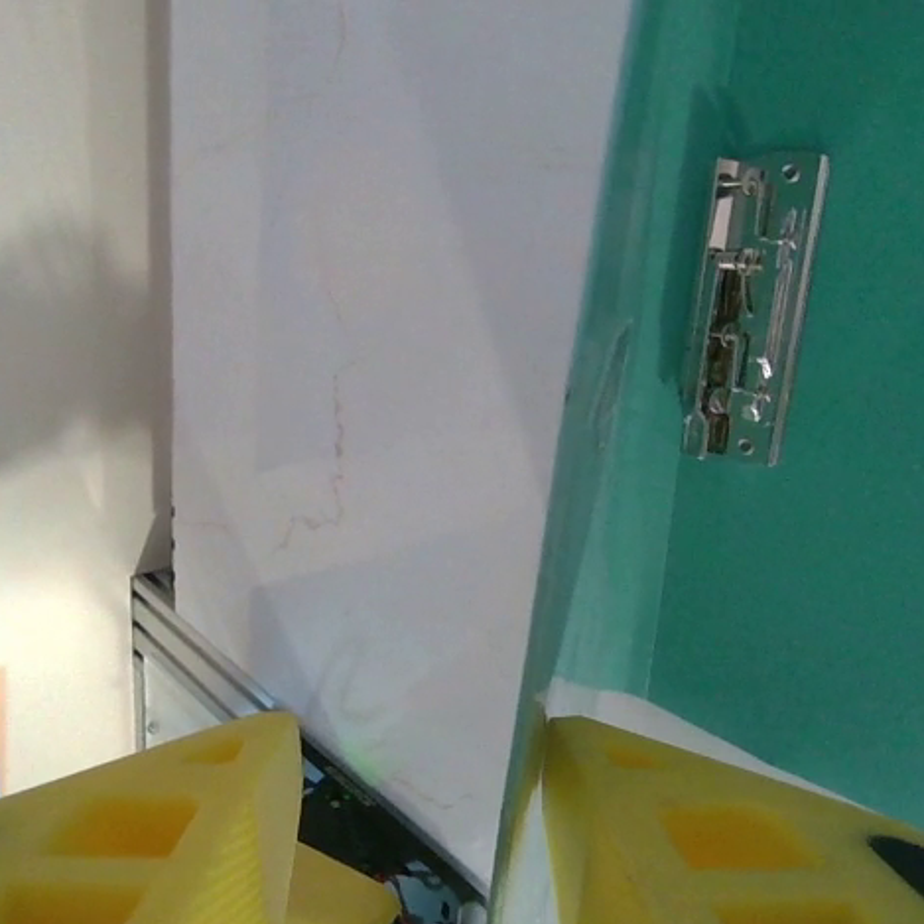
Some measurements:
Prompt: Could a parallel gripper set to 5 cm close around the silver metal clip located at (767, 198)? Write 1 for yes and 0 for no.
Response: 1

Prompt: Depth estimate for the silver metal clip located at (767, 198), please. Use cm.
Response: about 25 cm

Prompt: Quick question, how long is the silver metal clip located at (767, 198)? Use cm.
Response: about 10 cm

